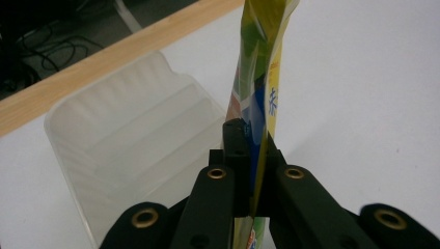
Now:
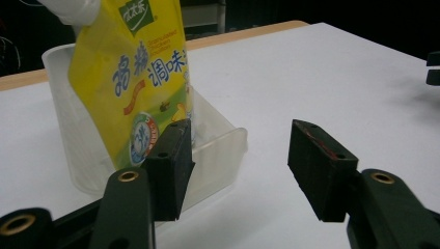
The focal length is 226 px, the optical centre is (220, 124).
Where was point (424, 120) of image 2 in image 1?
out of view
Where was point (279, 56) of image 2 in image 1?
[320, 16]
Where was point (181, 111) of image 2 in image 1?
hidden
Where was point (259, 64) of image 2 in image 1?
[298, 36]
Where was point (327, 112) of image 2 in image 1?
[397, 106]
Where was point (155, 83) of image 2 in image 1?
hidden
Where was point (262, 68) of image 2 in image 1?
[302, 43]
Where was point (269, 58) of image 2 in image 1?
[308, 22]
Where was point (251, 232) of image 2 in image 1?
out of view
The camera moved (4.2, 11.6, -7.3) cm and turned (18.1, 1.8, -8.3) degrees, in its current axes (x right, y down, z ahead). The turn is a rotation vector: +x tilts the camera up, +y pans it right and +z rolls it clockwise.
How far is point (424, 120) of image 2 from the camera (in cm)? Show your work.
Same point in image 1: out of view, so can't triangulate
Depth ≈ 34.3 cm
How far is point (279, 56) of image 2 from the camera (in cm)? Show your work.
Same point in image 1: (320, 16)
Lens distortion: small
Without the rotation = (320, 16) rotated by (-18.1, -1.8, 8.3) degrees = (312, 108)
Parallax in y = 108 − 56 = 52 px
Pixels from centre = 108 − 124 = -16 px
Depth = (focal length × move down − pixels from centre × move ahead) ÷ parallax = (226 × 11.6 − (-16) × (-7.3)) ÷ 52 = (2621.6 − 116.8) ÷ 52 = 2504.8 ÷ 52 = 48.2 cm
